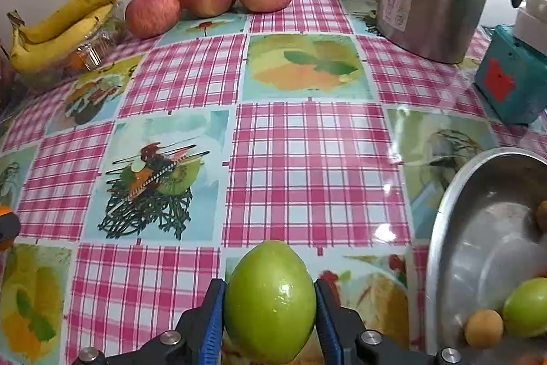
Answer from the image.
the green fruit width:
3.4 cm.
